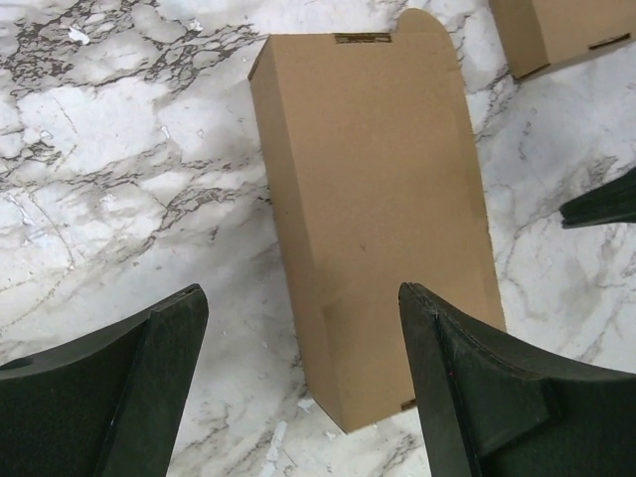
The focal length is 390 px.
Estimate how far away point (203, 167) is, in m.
0.204
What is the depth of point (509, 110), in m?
0.283
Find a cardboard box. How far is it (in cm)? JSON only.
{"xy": [370, 153], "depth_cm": 18.1}
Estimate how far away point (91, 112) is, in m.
0.185
